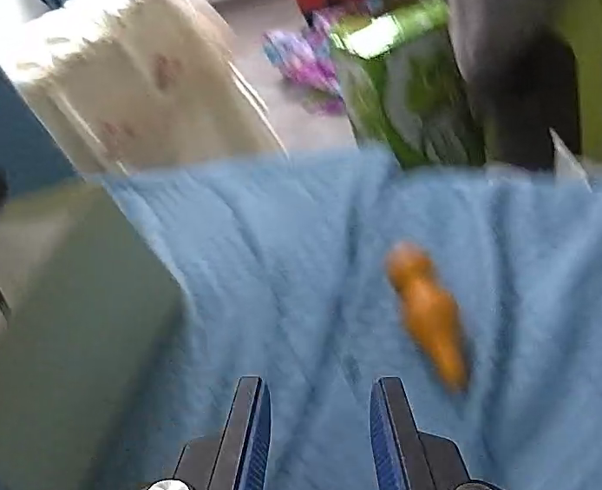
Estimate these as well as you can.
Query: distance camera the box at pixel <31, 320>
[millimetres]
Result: Approximately 249 millimetres.
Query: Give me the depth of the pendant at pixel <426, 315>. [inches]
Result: It's roughly 10.3 inches from the lens.
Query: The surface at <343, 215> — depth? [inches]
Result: 14.2 inches, roughly.
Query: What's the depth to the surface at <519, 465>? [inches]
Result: 8.3 inches or so.
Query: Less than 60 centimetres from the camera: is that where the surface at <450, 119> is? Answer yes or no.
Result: No
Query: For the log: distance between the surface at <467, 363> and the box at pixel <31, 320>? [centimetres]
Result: It's about 22.4 centimetres.
